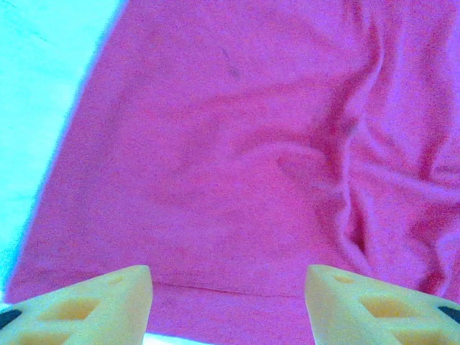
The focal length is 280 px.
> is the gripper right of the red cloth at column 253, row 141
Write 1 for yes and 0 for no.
0
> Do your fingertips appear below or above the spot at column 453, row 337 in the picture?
Above.
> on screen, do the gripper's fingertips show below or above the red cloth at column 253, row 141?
Below.
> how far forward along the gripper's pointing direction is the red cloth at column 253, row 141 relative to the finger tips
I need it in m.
0.127 m forward.
